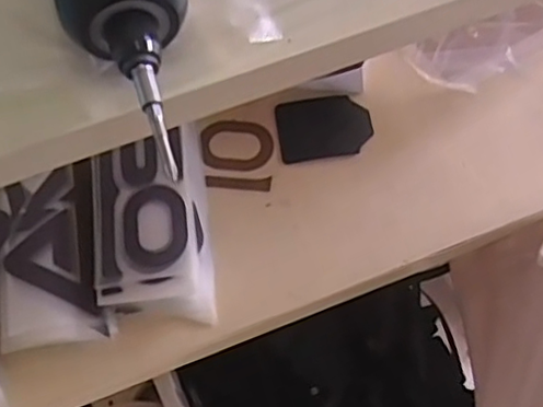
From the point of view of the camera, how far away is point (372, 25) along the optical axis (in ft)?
0.723

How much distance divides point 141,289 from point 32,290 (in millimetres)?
89

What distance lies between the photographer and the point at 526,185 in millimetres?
593

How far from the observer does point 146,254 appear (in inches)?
21.32

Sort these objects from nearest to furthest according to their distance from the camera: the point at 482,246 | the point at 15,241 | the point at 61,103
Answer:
the point at 61,103
the point at 15,241
the point at 482,246

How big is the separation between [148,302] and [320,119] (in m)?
0.220

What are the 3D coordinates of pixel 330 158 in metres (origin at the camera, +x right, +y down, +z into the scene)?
(0.052, -0.040, 0.607)

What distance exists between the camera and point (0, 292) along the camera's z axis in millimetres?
550

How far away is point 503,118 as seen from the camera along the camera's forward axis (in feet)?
2.022

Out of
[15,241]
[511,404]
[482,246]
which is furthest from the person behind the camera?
[482,246]

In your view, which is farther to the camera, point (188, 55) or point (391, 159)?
point (391, 159)

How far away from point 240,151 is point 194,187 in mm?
61

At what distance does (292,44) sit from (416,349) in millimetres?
571

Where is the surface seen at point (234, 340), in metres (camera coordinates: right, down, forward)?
(-0.030, 0.111, 0.559)

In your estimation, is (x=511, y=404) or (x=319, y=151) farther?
(x=319, y=151)

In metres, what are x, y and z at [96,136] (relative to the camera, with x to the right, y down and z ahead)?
(-0.053, -0.020, 0.212)

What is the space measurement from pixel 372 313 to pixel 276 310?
202mm

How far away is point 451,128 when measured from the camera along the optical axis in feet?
2.013

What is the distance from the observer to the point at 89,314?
0.541 meters

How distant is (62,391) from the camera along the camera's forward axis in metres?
0.539

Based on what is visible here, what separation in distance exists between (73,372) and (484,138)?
0.400 m

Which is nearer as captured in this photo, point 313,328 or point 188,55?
point 188,55

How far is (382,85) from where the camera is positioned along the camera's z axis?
24.57 inches
